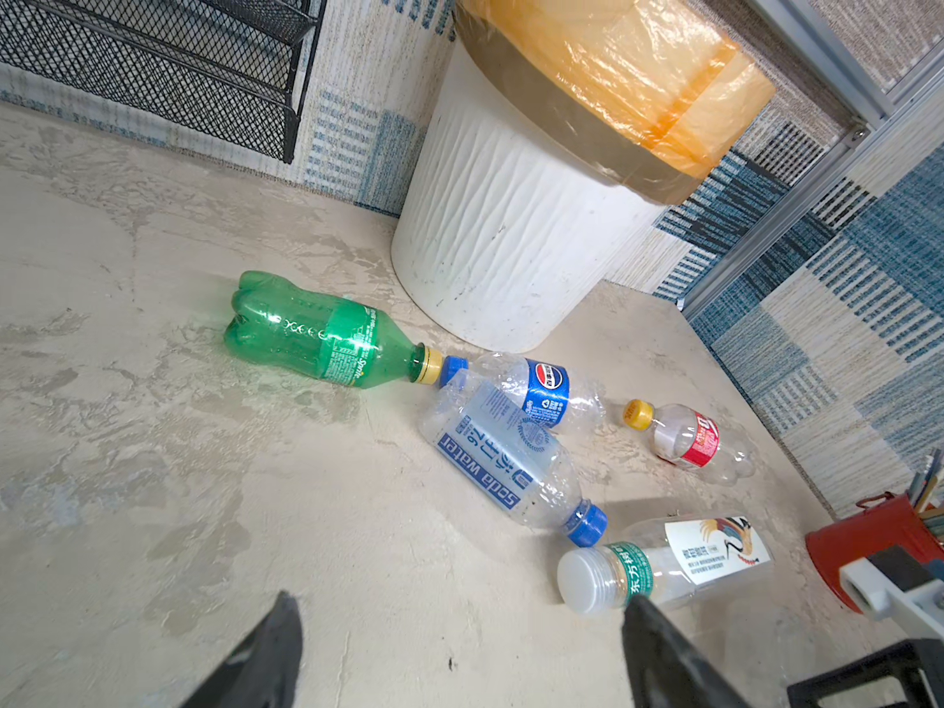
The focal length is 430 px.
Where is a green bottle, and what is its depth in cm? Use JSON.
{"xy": [317, 335], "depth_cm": 30.2}
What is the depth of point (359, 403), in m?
0.348
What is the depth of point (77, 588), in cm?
20.5
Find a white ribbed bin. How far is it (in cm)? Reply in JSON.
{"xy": [510, 231], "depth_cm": 36.9}
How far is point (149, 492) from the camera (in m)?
0.242
